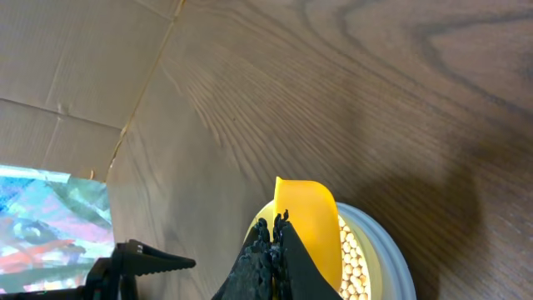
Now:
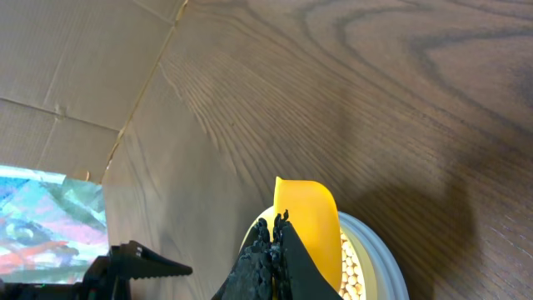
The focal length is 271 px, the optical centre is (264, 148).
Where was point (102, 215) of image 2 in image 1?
[107, 213]
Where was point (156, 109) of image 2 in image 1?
[158, 106]
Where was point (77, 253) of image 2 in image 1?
[84, 251]
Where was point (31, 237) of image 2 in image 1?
[38, 235]
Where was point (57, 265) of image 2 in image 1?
[65, 263]
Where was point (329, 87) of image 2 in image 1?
[330, 79]
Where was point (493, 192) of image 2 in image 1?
[499, 179]
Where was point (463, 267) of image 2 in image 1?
[469, 257]
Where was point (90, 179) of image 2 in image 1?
[94, 178]
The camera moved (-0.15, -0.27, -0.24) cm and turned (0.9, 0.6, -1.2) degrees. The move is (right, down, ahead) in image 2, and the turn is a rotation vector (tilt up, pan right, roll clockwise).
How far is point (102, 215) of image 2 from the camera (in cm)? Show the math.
Match in image 1: (107, 213)
Lens distortion: small
Corrected for the turn = (107, 213) rotated by (-0.9, -0.6, 1.2) degrees = (101, 215)
Parallax in x = 101 − 102 = -1 px, too small to triangulate
Estimated depth ≈ 102.7 cm
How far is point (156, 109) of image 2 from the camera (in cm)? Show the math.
Match in image 1: (158, 106)
Lens distortion: small
Corrected for the turn = (158, 106) rotated by (-0.9, -0.6, 1.2) degrees = (156, 108)
Parallax in y = 108 − 109 = -1 px, too small to triangulate
Estimated depth ≈ 72.3 cm
